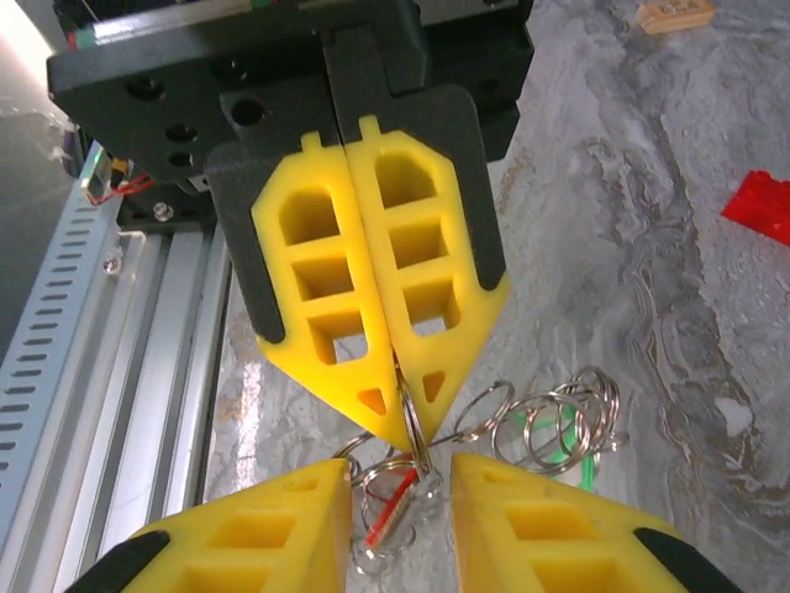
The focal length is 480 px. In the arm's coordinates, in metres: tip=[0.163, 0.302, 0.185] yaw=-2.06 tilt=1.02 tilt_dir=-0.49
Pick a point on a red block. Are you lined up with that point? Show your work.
Red block: pixel (758, 204)
Spot straight below the gripper: (403, 559)
Error right in the picture: about 0.240 m
Error up in the picture: about 0.200 m
Picture right, in the arm's axes = (cos(yaw), sin(yaw)) = (cos(-2.06), sin(-2.06)) = (-0.470, -0.883)
Picture up, in the arm's axes = (-sin(yaw), cos(yaw)) = (0.883, -0.470)
Move = error right * picture right + error up * picture up = 0.240 * (-0.470, -0.883) + 0.200 * (0.883, -0.470) = (0.064, -0.306) m
Goal = tip + move = (0.163, 0.302) + (0.064, -0.306) = (0.227, -0.004) m
Length of the move = sqrt(0.064^2 + (-0.306)^2) = 0.313 m
Lined up (within 0.02 m)? 0.313 >= 0.02, so no
